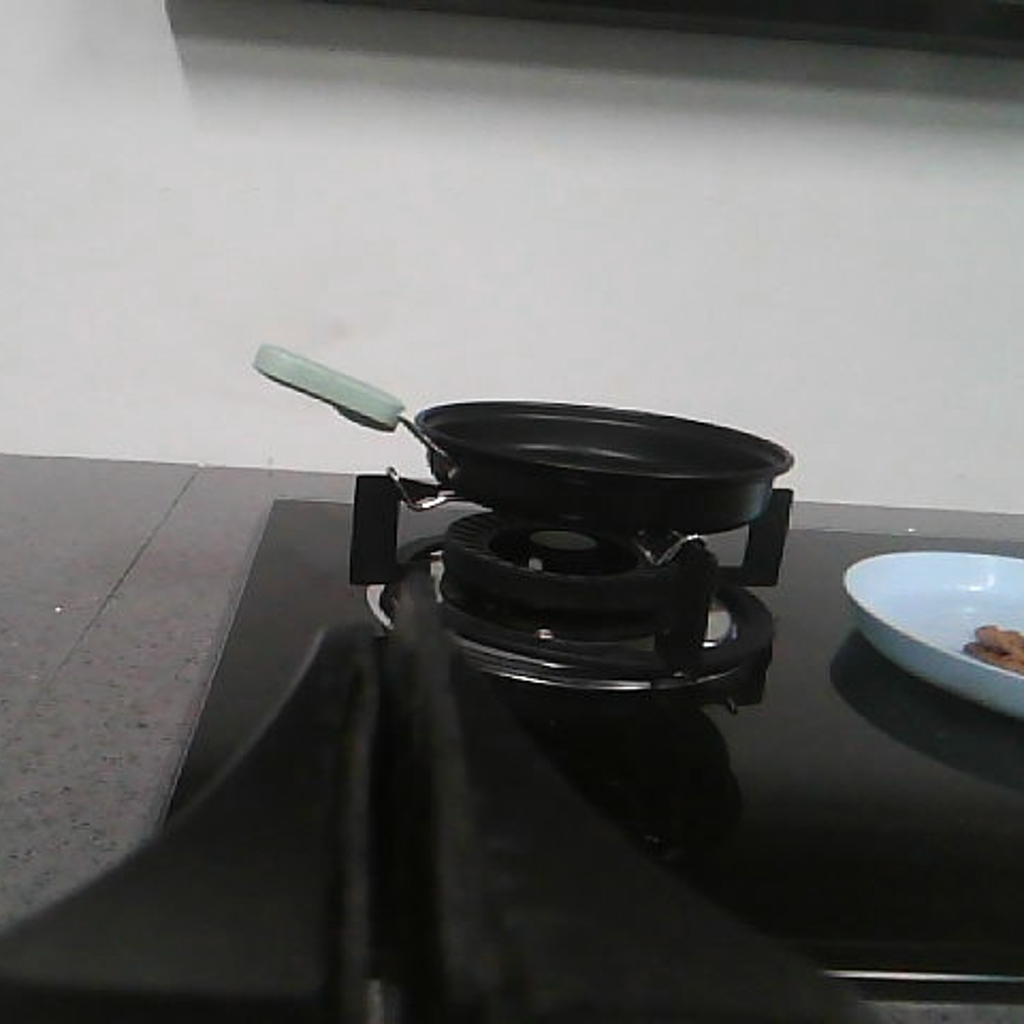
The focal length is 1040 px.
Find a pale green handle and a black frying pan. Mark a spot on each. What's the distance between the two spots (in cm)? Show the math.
Pale green handle: at (357, 400), depth ≈ 42.3 cm
Black frying pan: at (536, 481), depth ≈ 40.0 cm
Difference in the image plane ≈ 7.7 cm
Depth difference = 42.3 - 40.0 = 2.3 cm
Total distance = sqrt(difference in the image plane^2 + depth difference^2) = sqrt(7.7^2 + 2.3^2) = 8.0 cm
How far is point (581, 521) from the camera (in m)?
0.405
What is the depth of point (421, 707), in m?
0.097
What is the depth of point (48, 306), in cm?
71.1
